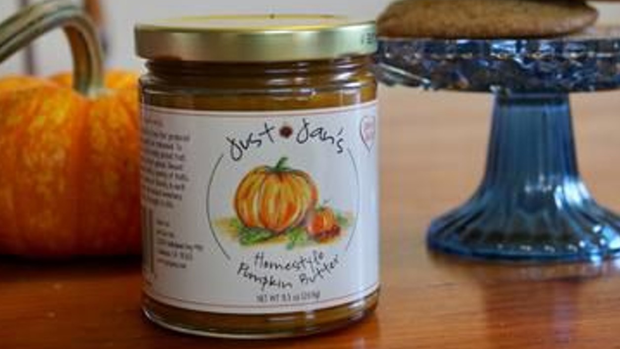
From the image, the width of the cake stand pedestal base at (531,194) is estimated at 6 cm.
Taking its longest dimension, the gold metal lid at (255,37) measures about 7 cm.
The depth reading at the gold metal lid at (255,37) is 52 cm.
